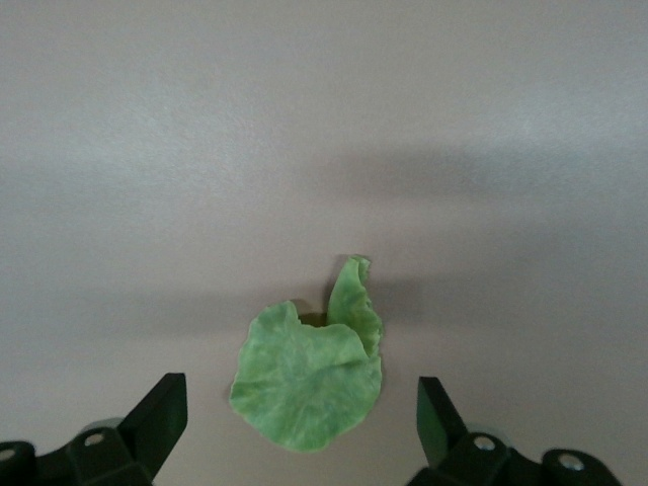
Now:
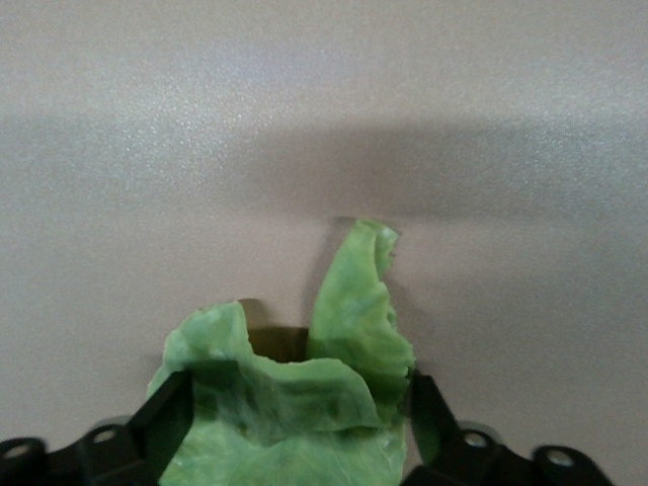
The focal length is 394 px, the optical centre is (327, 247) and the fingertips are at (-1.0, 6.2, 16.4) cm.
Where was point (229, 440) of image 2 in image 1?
[285, 377]
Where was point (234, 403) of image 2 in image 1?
[288, 356]
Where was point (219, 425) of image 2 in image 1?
[278, 370]
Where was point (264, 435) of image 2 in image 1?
[305, 372]
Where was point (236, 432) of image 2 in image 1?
[289, 372]
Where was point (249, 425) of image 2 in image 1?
[297, 366]
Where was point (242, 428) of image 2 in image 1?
[292, 369]
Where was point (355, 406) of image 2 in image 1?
[354, 349]
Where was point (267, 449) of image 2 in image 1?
[307, 380]
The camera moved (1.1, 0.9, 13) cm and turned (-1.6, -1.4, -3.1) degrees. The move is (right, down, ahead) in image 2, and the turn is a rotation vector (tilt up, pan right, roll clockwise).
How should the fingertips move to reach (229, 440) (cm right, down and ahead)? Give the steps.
Match in image 1: (285, 377)
Lens distortion: small
With the camera's turn undone = (285, 377) rotated by (1.6, 1.4, 3.1) degrees = (288, 362)
Disparity in y = 362 - 440 = -78 px
Pixels from centre = 362 - 247 = 115 px
Depth = (focal length * move down - pixels from centre * move ahead) / disparity = (394 * 0.9 - 115 * 13) / (-78) = (354.6 - 1495) / (-78) = -1140.4 / (-78) = 14.6 cm
Right of the camera = (x - centre x) * depth / focal length = (229 - 327) * 14.6 / 394 = -3.6 cm
Down from the camera = (y - centre y) * depth / focal length = (440 - 247) * 14.6 / 394 = 7.2 cm
From the fingertips = (right, down, depth) - fingertips = (-3.6, 7.2, 14.6) - (-1.0, 6.2, 16.4) = (-2.6, 1.0, -1.8) cm
If I closed now, would that point be between the fingertips? maybe
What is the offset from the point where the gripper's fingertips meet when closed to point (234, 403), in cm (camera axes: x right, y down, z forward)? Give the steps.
Match in image 1: (288, 356)
Lens distortion: small
With the camera's turn undone = (288, 356) rotated by (1.6, 1.4, 3.1) degrees = (292, 342)
Disparity in y = 342 - 403 = -61 px
Pixels from centre = 342 - 247 = 95 px
Depth = (focal length * move down - pixels from centre * move ahead) / disparity = (394 * 0.9 - 95 * 13) / (-61) = (354.6 - 1235) / (-61) = -880.4 / (-61) = 14.4 cm
Right of the camera = (x - centre x) * depth / focal length = (234 - 327) * 14.4 / 394 = -3.4 cm
Down from the camera = (y - centre y) * depth / focal length = (403 - 247) * 14.4 / 394 = 5.7 cm
From the fingertips = (right, down, depth) - fingertips = (-3.4, 5.7, 14.4) - (-1.0, 6.2, 16.4) = (-2.4, -0.5, -2.0) cm
If I closed now, would that point be between the fingertips? maybe
